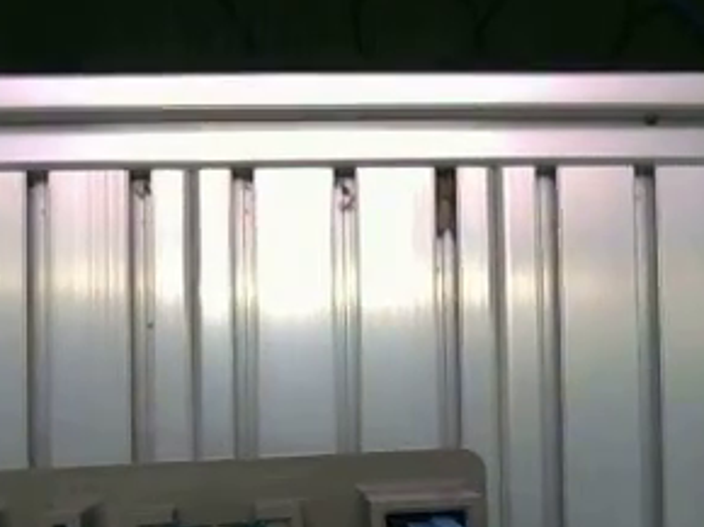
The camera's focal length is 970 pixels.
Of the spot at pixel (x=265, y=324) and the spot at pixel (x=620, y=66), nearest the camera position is the spot at pixel (x=265, y=324).
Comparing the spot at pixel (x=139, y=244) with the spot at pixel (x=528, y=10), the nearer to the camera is the spot at pixel (x=139, y=244).
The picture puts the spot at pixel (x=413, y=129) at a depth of 39cm.
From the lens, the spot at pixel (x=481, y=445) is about 37cm away.
